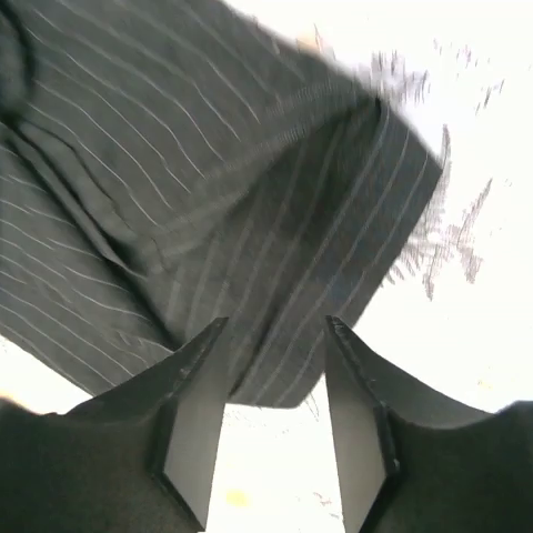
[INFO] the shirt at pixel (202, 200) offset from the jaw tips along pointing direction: 6.8 cm
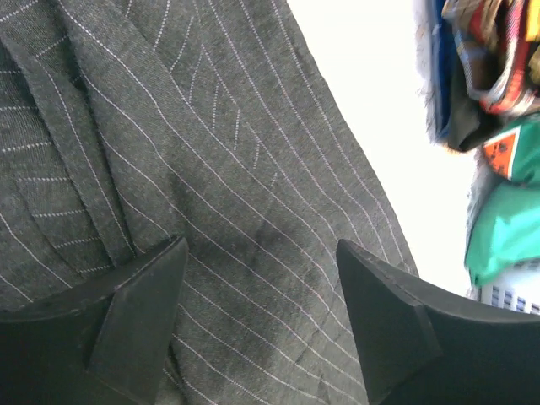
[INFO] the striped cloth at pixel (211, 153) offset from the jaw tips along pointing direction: 3.3 cm
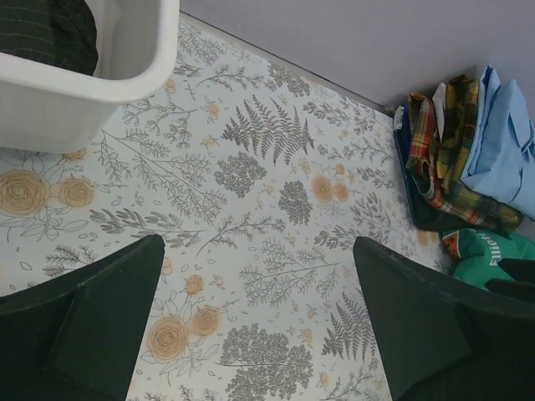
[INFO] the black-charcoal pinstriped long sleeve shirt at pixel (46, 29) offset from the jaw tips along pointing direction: 18.1 cm
